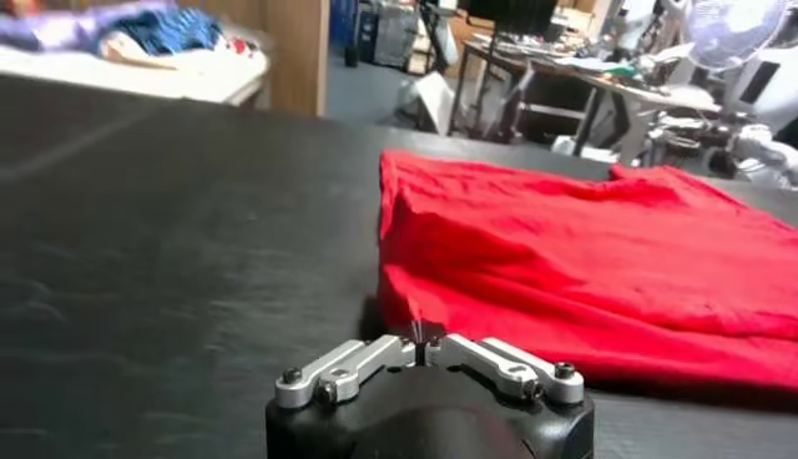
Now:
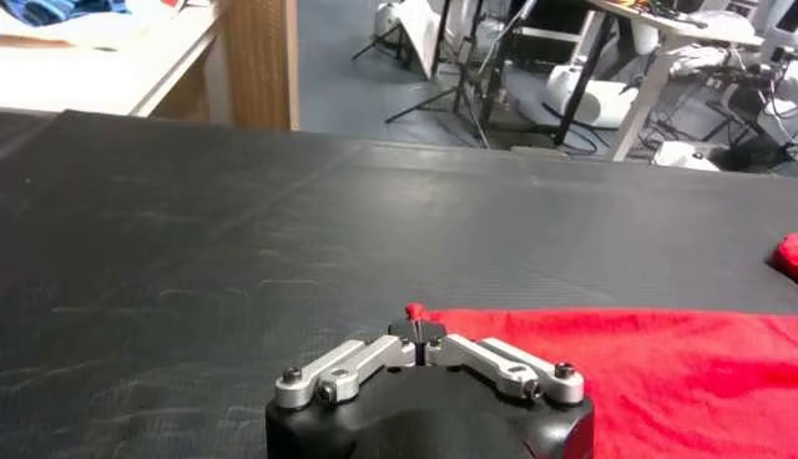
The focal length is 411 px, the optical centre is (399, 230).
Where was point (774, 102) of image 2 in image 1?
[739, 161]
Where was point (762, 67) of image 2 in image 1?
[720, 129]
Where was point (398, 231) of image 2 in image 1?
[372, 159]
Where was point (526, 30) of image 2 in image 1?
[535, 107]
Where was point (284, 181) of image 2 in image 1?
[307, 135]
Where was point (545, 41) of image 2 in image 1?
[553, 117]
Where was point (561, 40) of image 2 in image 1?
[568, 116]
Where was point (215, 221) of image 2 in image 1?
[265, 144]
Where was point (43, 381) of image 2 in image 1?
[184, 178]
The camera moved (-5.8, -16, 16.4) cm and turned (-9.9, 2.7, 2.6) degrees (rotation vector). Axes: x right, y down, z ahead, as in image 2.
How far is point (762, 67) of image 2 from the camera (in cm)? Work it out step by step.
Same point in image 1: (720, 129)
Lens distortion: small
Corrected for the turn = (720, 129) rotated by (9.9, -2.7, -2.6) degrees = (702, 40)
Parallax in x = 702 - 762 = -60 px
Pixels from centre = 702 - 399 = 303 px
Depth = (focal length · move right - pixels from centre · move ahead) / parallax = (411 · (-5.8) - 303 · 16.4) / (-60) = (-2383.8 - 4969.2) / (-60) = -7353 / (-60) = 122.5 cm
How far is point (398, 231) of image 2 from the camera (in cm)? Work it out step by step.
Same point in image 1: (372, 159)
Lens distortion: small
Corrected for the turn = (372, 159) rotated by (9.9, -2.7, -2.6) degrees = (346, 84)
Parallax in y = 84 - 231 = -147 px
Pixels from centre = 84 - 230 = -146 px
Depth = (focal length · move down - pixels from centre · move ahead) / parallax = (411 · (-16) - (-146) · 16.4) / (-147) = (-6576 - (-2394.4)) / (-147) = -4181.6 / (-147) = 28.4 cm
